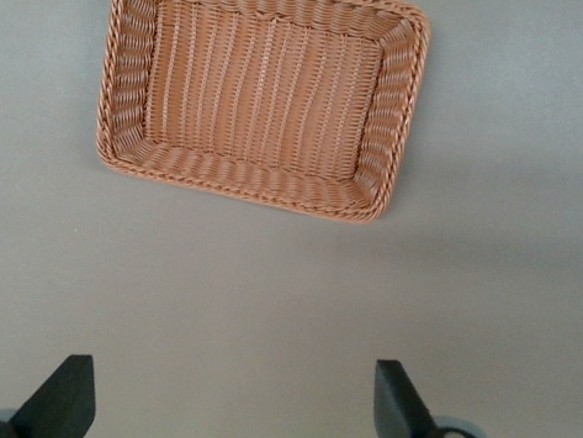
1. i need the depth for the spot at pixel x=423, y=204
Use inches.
It's 24.5 in away.
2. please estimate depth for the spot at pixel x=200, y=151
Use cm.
Approximately 59.8 cm.
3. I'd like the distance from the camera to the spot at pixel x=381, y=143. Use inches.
Somewhere near 22.1 in.
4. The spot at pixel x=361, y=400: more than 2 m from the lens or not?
Nope
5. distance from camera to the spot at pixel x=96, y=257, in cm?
The spot at pixel x=96, y=257 sits about 63.4 cm away.
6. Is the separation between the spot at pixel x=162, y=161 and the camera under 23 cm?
Nope
